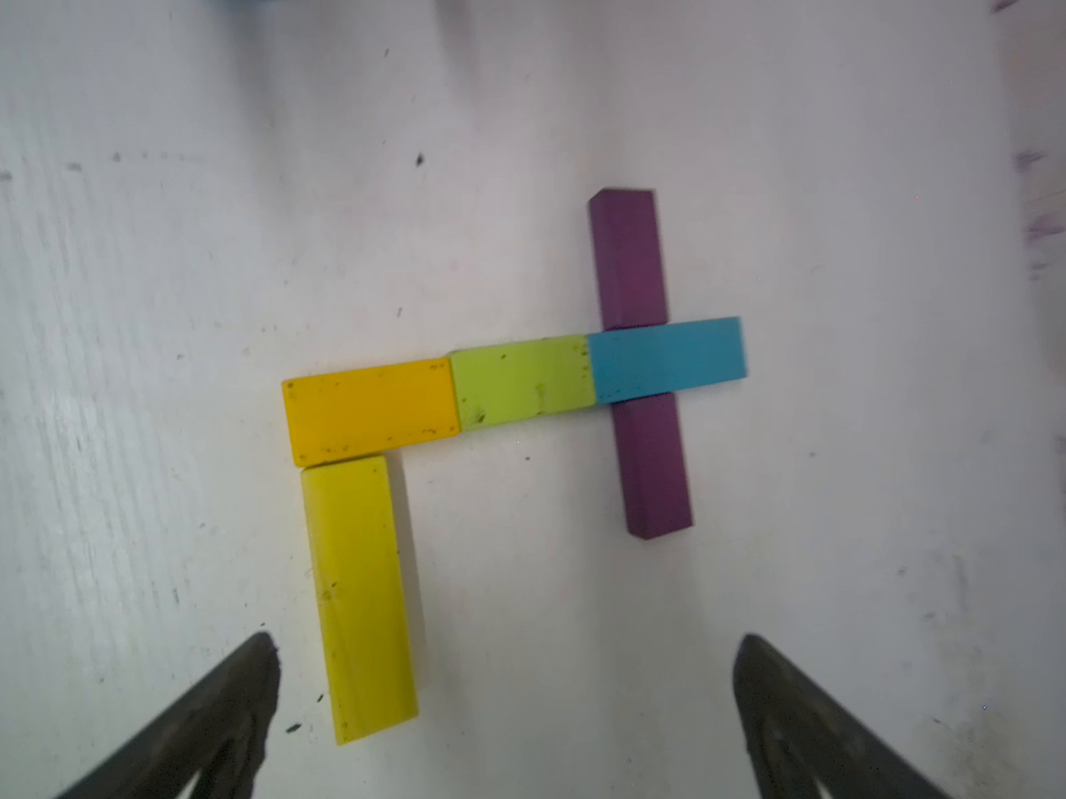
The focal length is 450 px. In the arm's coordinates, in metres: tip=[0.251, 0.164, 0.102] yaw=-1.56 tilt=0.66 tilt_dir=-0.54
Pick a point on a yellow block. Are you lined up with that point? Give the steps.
Yellow block: at (359, 594)
Where the gripper would land if lowered vertically: (406, 552)
Error right in the image ≈ -0.019 m
Error up in the image ≈ -0.010 m
Image right, in the arm's axes = (cos(yaw), sin(yaw)) = (cos(-1.56), sin(-1.56)) = (0.011, -1.000)
Image up, in the arm's axes = (-sin(yaw), cos(yaw)) = (1.000, 0.011)
Move = error right * image right + error up * image up = -0.019 * (0.011, -1.000) + (-0.010) * (1.000, 0.011) = (-0.010, 0.019) m
Target = tip + move = (0.251, 0.164) + (-0.010, 0.019) = (0.241, 0.183) m
Length of the move = sqrt((-0.010)^2 + 0.019^2) = 0.021 m
Lined up (within 0.02 m)? 0.021 >= 0.02, so no
